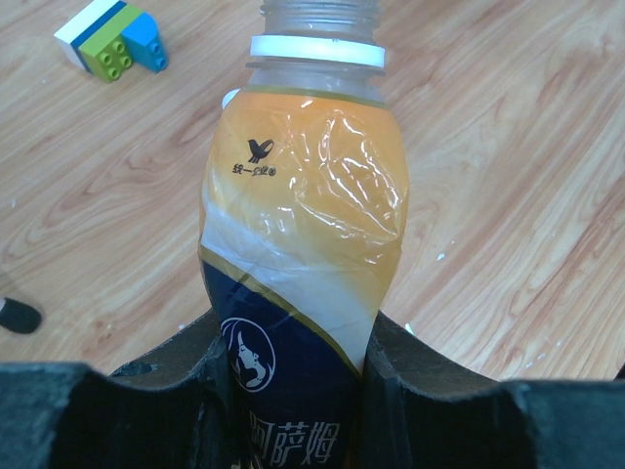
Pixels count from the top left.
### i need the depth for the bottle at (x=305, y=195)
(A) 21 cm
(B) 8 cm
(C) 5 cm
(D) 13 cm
(B) 8 cm

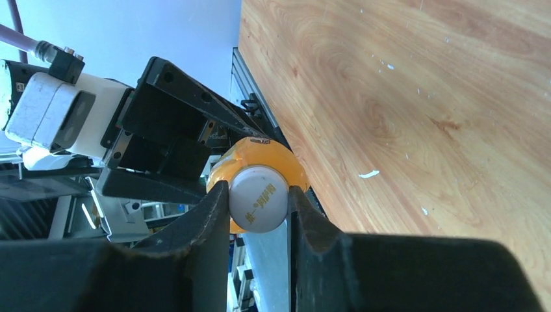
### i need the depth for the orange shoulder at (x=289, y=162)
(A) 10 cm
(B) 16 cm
(B) 16 cm

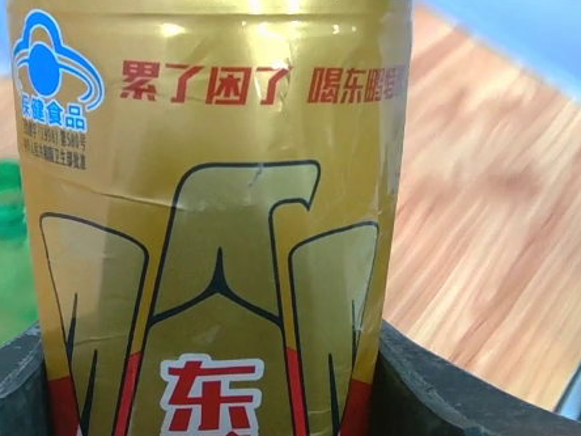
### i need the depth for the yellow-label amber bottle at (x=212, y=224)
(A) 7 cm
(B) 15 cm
(A) 7 cm

